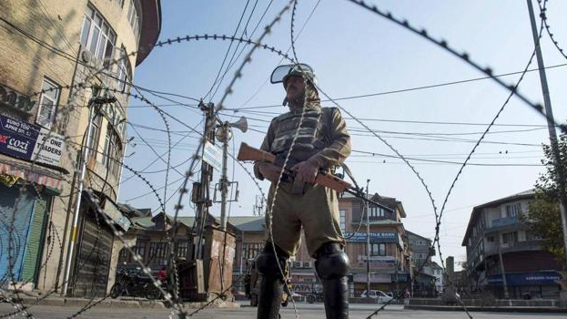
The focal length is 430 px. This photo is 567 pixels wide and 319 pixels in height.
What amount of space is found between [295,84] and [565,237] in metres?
11.0

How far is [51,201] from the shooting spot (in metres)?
12.2

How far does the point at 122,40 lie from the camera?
55.2 ft

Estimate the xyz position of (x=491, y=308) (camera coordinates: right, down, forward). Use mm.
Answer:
(7020, 5033, 14574)

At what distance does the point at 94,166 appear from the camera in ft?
48.1

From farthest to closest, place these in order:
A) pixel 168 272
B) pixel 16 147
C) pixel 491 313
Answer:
pixel 491 313, pixel 16 147, pixel 168 272

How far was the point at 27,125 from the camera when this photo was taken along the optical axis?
1127cm

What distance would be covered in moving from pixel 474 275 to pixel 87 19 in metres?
66.3

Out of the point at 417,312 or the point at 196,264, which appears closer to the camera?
the point at 196,264

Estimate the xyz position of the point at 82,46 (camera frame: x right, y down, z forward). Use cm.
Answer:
(-634, -354, 1360)

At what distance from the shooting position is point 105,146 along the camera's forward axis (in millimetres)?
16213

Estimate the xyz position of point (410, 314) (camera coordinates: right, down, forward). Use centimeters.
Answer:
(309, 379, 1053)

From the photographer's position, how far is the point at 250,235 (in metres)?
48.1

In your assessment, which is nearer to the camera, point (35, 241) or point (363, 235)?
point (35, 241)

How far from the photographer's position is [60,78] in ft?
41.5

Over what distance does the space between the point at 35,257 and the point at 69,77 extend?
17.6 ft

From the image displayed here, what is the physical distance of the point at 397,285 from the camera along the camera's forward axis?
45.5 meters

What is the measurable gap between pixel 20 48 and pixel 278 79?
10.8m

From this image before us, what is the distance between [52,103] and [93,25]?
3448 millimetres

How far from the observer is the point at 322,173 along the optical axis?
9.30 feet

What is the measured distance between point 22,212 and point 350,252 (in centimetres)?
3947

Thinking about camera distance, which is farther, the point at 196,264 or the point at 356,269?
the point at 356,269

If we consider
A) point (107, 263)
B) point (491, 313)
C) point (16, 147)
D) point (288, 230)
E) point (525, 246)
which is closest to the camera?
point (288, 230)
